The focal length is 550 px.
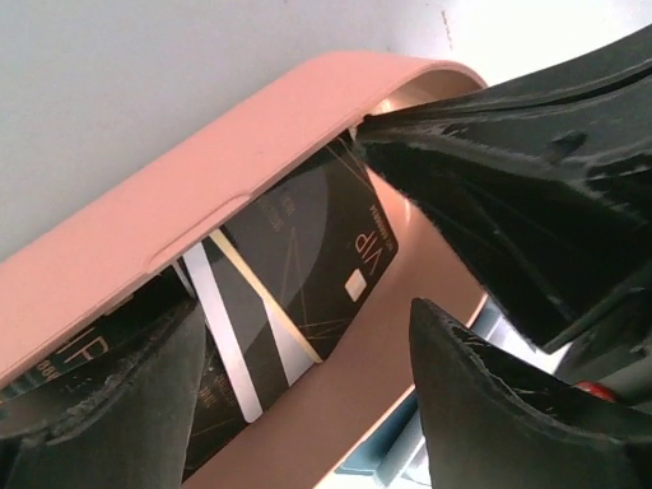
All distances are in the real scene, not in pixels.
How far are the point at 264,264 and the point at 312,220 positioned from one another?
22mm

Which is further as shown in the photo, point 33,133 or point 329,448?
point 329,448

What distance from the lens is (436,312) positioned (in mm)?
131

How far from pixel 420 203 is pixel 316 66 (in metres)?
0.048

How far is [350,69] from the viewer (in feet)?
0.465

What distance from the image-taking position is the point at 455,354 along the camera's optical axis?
10.2cm

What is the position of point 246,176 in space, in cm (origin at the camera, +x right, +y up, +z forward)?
(-1.6, 1.4, 11.3)

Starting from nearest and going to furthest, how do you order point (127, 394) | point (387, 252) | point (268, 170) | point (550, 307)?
point (127, 394)
point (268, 170)
point (550, 307)
point (387, 252)

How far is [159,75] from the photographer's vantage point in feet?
0.440

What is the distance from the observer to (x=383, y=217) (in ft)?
0.651

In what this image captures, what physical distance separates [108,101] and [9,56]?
0.023 m

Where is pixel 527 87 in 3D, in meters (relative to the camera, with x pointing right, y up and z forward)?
(0.045, 0.035, 0.124)

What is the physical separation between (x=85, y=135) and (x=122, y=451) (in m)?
0.076

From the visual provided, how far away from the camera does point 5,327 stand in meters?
0.098

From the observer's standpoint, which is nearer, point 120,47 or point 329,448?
point 120,47

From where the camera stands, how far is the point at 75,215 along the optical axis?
12.4 centimetres

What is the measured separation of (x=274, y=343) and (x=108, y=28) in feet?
0.335

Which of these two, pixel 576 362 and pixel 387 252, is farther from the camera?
pixel 387 252

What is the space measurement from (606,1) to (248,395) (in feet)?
0.816

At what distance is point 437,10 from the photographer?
0.627 ft

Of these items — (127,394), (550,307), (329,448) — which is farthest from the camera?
(329,448)

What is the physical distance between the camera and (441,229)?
158mm

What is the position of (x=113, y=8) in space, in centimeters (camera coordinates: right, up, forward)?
(-4.8, 5.3, 12.2)
